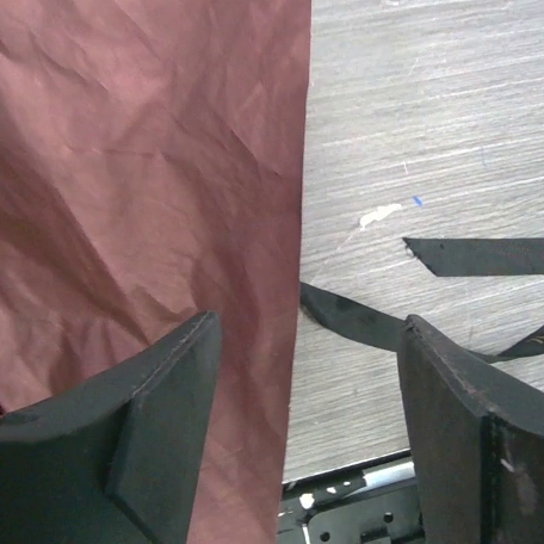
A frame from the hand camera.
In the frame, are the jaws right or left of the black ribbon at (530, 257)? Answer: left
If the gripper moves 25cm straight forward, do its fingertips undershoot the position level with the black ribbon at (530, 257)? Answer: nope
